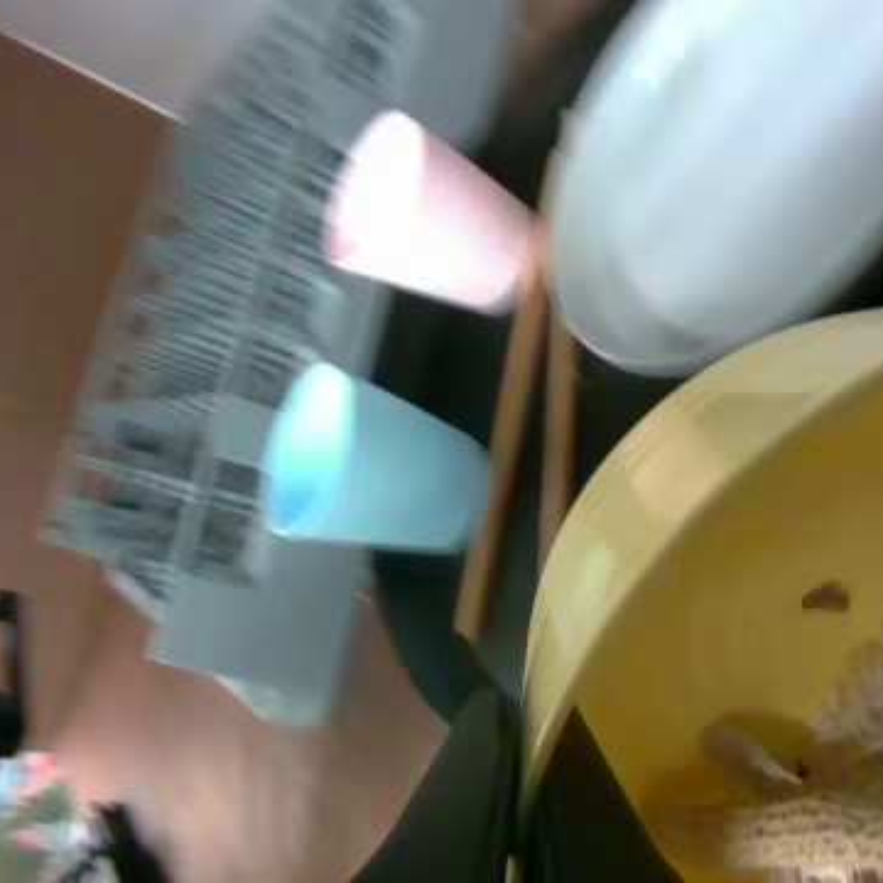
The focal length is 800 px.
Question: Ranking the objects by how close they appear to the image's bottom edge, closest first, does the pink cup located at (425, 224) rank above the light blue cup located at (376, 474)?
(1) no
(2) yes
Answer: (1) no

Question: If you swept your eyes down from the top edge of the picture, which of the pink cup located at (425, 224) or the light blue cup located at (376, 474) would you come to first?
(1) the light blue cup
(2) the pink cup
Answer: (2) the pink cup

